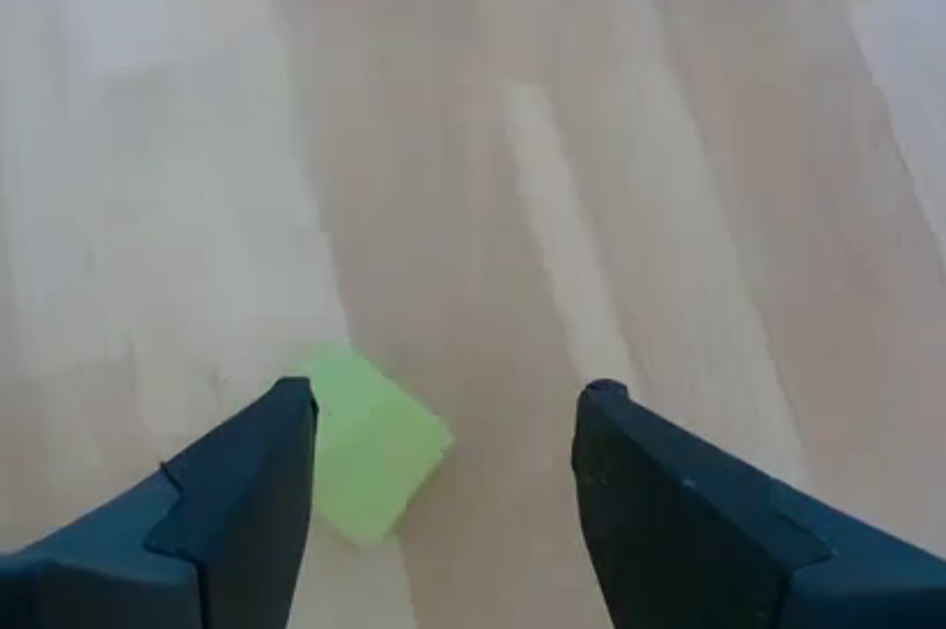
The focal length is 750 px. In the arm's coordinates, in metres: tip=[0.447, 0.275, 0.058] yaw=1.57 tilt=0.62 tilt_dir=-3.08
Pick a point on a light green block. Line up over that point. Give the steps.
Light green block: pixel (382, 446)
Where the gripper would land: (435, 438)
Offset right in the image ≈ -0.012 m
Offset up in the image ≈ -0.002 m
Image right, in the arm's axes = (cos(yaw), sin(yaw)) = (cos(1.57), sin(1.57)) = (0.001, 1.000)
Image up, in the arm's axes = (-sin(yaw), cos(yaw)) = (-1.000, 0.001)
Move = offset right × image right + offset up × image up = -0.012 × (0.001, 1.000) + (-0.002) × (-1.000, 0.001) = (0.002, -0.012) m
Goal = tip + move = (0.447, 0.275) + (0.002, -0.012) = (0.449, 0.263) m
Length of the move = √(0.002² + (-0.012)²) = 0.012 m
Lined up already (within 0.02 m)? 0.012 < 0.02, so yes
